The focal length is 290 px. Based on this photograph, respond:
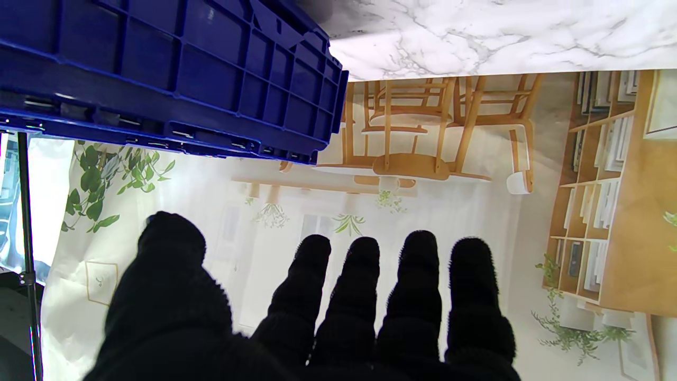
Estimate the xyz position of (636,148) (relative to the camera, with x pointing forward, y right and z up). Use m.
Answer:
(0.559, 0.599, 0.106)

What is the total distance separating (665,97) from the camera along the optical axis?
539mm

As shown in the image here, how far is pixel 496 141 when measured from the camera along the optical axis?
63.2 centimetres

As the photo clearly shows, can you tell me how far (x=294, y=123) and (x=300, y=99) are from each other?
0.068 ft

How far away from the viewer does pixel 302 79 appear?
0.247 metres

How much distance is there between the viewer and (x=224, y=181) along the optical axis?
79.9cm

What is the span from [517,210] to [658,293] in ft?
0.952

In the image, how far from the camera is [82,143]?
0.878 metres

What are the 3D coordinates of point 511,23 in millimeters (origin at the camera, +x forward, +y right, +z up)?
(262, 164, 164)

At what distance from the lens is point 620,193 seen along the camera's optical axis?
567 millimetres

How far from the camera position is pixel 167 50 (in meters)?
0.153

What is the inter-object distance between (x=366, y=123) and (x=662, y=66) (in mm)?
497

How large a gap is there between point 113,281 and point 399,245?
0.806 m

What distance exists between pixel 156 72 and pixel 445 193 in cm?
62.0

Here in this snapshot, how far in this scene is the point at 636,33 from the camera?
252 mm

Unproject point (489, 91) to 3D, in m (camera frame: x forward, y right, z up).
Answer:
(0.627, 0.343, 0.242)

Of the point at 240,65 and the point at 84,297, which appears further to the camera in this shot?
the point at 84,297

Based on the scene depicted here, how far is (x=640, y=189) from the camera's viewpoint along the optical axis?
21.90 inches

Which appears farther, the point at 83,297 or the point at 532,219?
the point at 83,297

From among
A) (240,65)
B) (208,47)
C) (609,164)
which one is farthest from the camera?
(609,164)

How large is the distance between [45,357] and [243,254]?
2.462 ft

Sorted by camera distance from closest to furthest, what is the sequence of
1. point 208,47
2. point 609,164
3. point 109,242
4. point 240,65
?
point 208,47 < point 240,65 < point 609,164 < point 109,242
